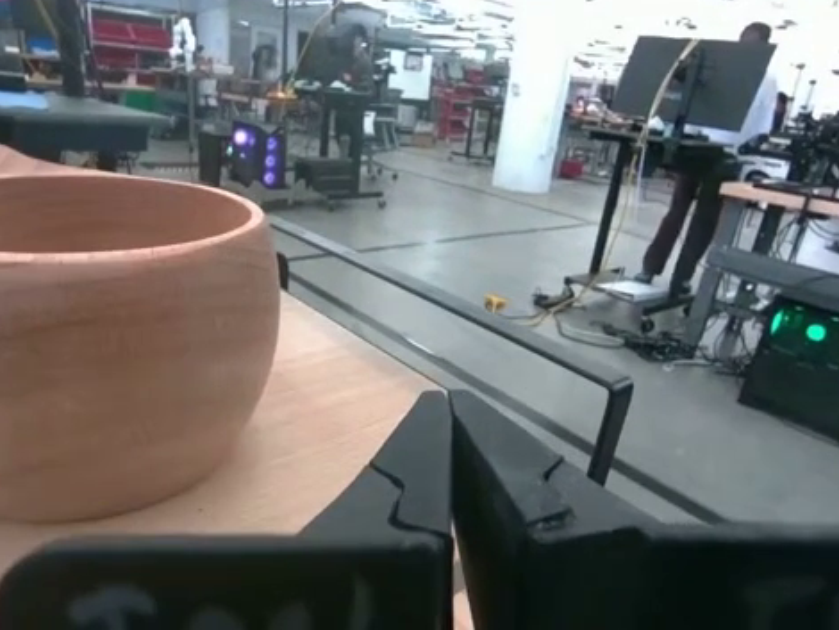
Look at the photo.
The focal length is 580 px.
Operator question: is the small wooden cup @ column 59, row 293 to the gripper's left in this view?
yep

